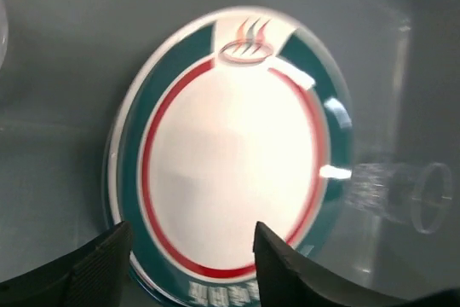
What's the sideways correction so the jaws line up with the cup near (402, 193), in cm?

21.7 centimetres right or so.

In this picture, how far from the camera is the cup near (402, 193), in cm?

Approximately 35.6 centimetres.

